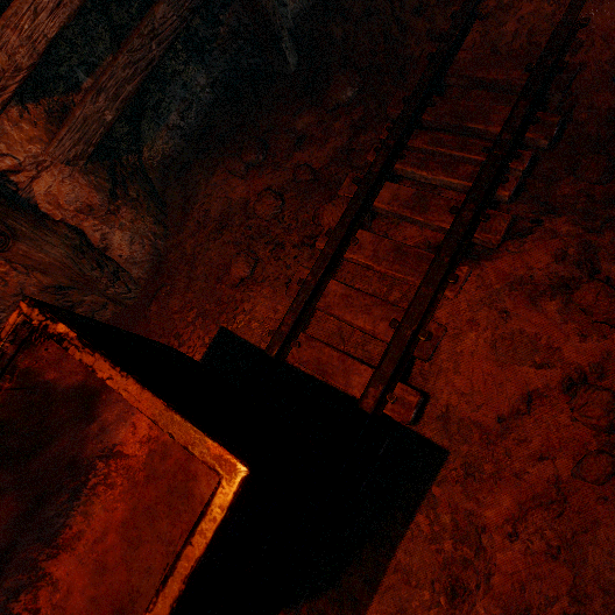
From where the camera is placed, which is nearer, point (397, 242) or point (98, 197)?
point (397, 242)

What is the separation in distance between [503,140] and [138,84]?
2.65 metres

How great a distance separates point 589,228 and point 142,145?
11.8 ft

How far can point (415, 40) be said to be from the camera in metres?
3.17

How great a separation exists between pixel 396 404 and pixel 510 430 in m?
0.63

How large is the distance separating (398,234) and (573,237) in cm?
105

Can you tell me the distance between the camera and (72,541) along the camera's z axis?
1736 mm

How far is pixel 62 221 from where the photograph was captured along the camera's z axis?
275 centimetres

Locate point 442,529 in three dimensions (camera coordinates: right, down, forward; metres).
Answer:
(0.72, 1.18, 1.91)

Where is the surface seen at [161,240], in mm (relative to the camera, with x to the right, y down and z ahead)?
(-1257, -576, 3315)

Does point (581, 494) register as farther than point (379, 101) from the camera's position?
No

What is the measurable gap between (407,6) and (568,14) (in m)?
1.44

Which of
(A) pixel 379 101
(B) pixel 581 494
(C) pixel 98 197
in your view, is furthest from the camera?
(A) pixel 379 101

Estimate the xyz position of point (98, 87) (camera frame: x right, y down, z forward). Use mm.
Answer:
(-1453, -1532, 2723)

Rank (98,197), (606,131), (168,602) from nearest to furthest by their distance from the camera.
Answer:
(168,602)
(606,131)
(98,197)

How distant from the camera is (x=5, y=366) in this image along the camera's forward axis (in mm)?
1276

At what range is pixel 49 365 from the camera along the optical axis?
1403mm

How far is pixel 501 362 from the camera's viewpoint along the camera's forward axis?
6.64 ft

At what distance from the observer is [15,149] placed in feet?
8.22

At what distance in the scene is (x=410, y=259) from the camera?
238cm

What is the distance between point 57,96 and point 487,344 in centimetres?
337

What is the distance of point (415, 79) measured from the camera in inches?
117

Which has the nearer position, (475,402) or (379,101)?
(475,402)
